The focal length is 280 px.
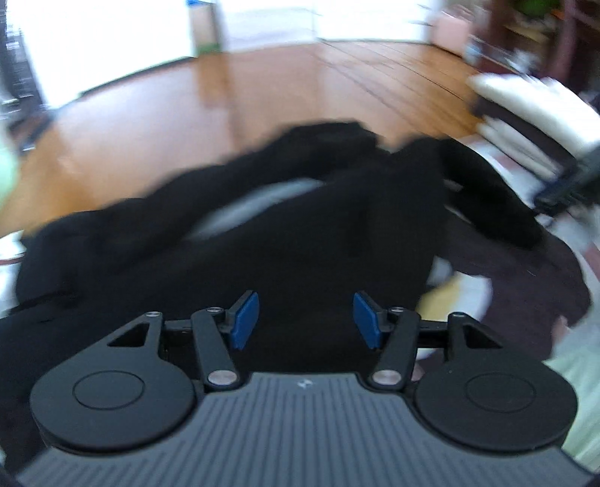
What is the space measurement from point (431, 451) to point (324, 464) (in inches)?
0.83

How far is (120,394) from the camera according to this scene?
0.163ft

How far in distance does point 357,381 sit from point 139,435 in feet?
0.173

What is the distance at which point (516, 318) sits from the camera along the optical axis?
0.245 m

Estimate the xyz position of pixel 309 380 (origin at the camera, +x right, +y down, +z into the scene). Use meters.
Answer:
(0.001, 0.034, 0.064)

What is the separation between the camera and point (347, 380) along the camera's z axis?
0.064 m

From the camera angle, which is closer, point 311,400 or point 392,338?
point 311,400

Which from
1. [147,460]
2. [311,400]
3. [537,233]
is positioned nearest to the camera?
[147,460]

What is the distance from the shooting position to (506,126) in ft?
1.394

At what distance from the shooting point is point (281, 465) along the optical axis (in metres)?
0.039

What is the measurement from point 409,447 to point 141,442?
0.175ft

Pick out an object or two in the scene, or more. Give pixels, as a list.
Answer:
- wooden floor [225,101]
- black garment [285,232]

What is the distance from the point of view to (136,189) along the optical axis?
43.1 cm

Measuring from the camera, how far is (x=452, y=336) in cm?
7.8

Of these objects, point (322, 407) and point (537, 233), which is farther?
point (537, 233)

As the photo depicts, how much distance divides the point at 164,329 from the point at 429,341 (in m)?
0.095

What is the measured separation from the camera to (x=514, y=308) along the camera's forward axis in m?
0.253

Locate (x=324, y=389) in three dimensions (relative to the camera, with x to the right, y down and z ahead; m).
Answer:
(0.005, 0.034, 0.060)
